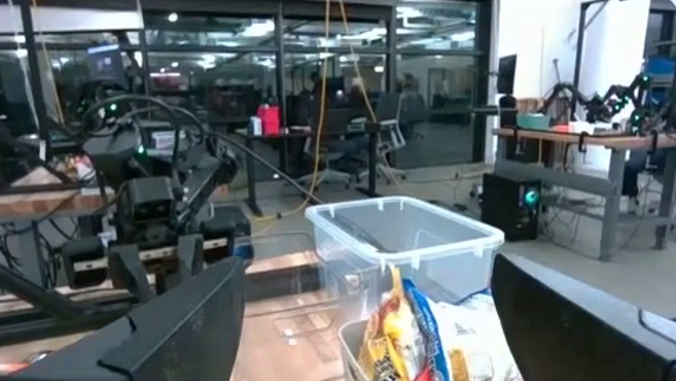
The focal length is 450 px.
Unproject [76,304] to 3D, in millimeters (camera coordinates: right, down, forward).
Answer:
(-367, 160, 625)

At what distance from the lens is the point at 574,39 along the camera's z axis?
4.66 metres

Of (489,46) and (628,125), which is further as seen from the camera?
(489,46)

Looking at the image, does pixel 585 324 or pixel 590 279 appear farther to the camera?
pixel 590 279

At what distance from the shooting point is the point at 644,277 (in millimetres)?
2758

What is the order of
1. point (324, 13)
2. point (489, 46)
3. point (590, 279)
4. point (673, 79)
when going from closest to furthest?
point (590, 279)
point (673, 79)
point (324, 13)
point (489, 46)

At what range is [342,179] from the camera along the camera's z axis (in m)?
5.09

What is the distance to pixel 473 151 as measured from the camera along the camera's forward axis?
603.2cm

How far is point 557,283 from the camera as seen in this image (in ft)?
0.28

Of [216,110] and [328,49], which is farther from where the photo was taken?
[328,49]

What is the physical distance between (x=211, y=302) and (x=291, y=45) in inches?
203.85

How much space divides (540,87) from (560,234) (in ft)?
6.87

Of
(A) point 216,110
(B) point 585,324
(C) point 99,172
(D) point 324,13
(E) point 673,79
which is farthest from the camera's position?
(D) point 324,13

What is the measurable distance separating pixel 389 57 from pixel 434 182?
1555mm

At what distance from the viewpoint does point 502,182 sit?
11.686 feet

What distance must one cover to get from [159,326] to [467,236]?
0.56 meters

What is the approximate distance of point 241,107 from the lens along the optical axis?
4733 millimetres

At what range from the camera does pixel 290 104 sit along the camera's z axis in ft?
14.91

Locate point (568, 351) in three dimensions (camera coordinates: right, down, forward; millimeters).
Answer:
(40, 28, 78)

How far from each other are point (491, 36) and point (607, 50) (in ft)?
5.22

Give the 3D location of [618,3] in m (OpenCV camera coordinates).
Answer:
(2.732, -1.820, 4.400)

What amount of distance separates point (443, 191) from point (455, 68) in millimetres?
1887

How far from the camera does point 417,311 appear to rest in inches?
16.75
